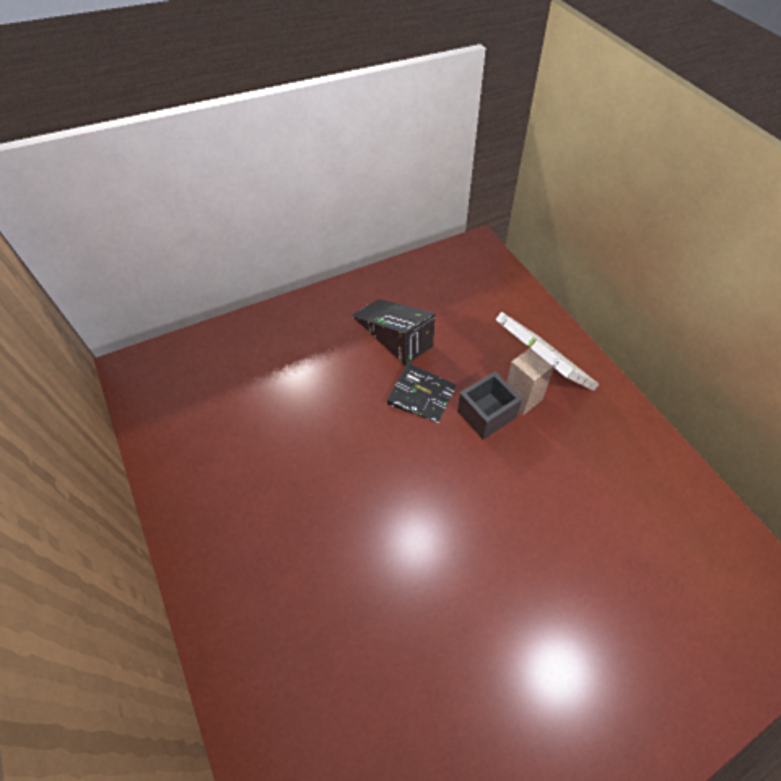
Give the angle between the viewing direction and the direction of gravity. 35 deg
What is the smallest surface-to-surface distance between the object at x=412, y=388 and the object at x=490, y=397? 0.025 m
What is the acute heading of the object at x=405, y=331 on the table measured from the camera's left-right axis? 50 deg
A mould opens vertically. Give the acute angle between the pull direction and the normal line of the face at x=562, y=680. 0 deg
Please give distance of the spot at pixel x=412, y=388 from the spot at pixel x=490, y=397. 0.163 m
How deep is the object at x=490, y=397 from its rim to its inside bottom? 0.061 m
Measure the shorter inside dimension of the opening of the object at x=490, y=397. 0.066 m
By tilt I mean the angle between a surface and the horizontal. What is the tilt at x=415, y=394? 9 deg
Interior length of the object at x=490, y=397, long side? 0.073 m
